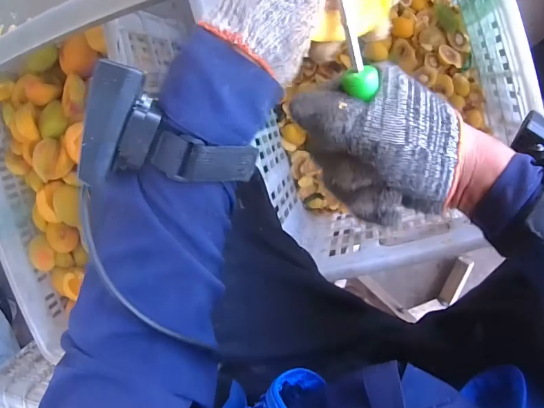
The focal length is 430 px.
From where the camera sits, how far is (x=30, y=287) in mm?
659

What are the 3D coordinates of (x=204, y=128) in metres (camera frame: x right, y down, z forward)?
(-0.036, -0.040, 0.224)

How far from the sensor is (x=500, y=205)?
242 mm

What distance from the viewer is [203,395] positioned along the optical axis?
0.280 meters

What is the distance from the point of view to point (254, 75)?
0.218 metres

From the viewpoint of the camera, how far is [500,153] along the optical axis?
0.792 ft

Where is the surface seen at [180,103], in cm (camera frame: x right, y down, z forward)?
(-4.8, -5.2, 21.6)

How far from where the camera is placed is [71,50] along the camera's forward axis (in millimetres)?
569

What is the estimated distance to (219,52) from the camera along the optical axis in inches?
8.16

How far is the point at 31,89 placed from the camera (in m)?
0.572

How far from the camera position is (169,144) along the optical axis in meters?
0.230
